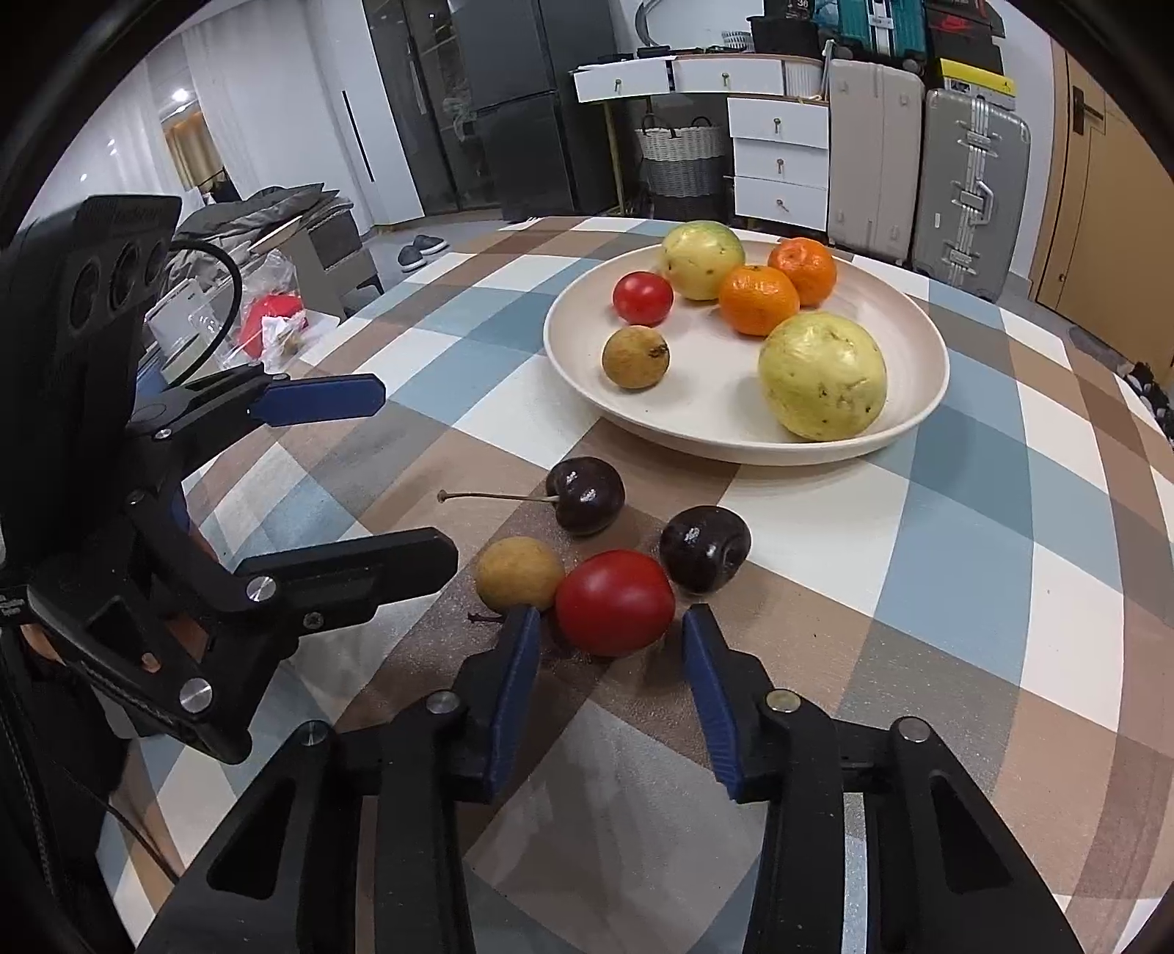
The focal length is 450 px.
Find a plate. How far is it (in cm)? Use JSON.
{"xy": [706, 409], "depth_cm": 20.9}
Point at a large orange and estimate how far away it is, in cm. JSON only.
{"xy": [805, 260], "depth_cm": 23.2}
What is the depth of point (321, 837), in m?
0.045
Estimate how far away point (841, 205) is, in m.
1.280
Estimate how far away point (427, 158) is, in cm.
233.0
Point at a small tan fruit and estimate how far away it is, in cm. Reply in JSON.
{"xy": [633, 352], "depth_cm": 20.5}
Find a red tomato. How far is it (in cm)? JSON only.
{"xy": [613, 604], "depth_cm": 12.9}
